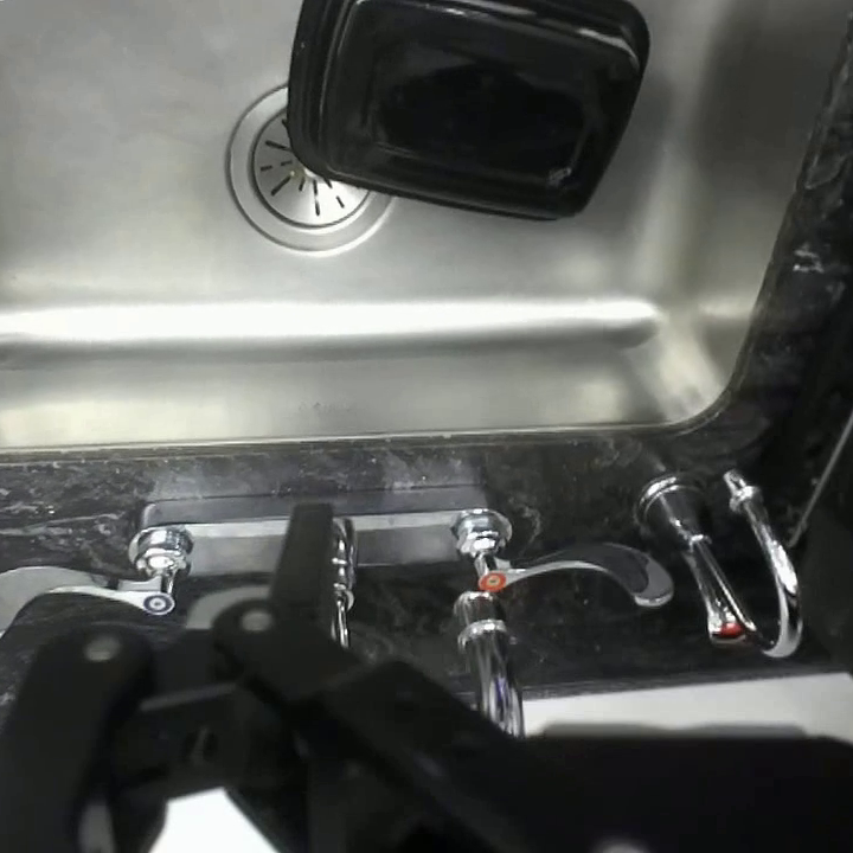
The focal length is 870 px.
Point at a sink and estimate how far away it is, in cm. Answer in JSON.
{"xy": [106, 236], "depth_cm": 59.2}
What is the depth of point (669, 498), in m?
0.635
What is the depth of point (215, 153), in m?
0.559
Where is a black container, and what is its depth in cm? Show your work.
Position in the image: (472, 106)
Edge pixels: (284, 110), (633, 110)
Size in the image = 633 - 284 = 349 px
Actual size ~ 20.7 cm
Depth = focal length * actual size / size in the image = 870 * 20.7 / 349 = 51.6 cm
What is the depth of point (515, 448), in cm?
59.9
